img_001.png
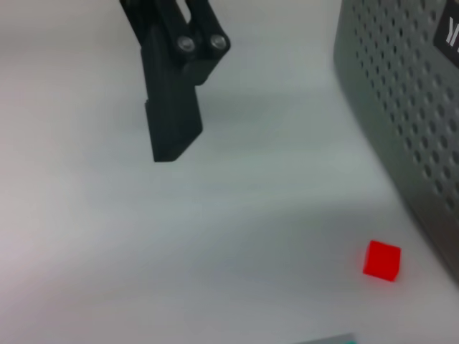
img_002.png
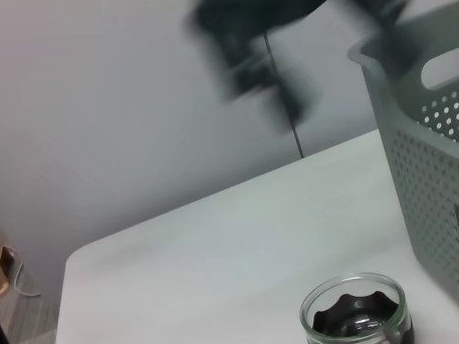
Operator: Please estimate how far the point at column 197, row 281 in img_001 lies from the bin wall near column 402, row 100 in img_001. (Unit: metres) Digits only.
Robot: 0.140
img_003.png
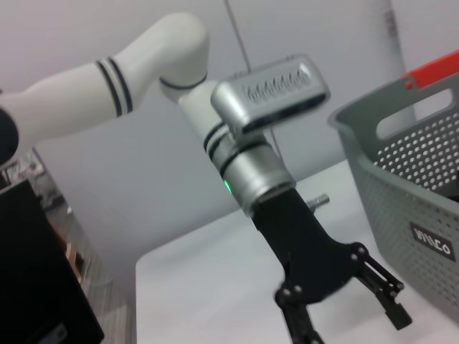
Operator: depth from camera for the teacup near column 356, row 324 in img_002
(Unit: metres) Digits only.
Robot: 0.449
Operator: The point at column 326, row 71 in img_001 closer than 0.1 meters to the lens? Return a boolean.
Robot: False
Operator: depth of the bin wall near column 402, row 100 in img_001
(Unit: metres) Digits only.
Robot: 0.227
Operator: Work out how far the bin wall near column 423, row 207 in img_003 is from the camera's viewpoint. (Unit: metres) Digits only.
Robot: 0.372
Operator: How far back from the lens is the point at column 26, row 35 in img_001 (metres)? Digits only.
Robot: 0.358
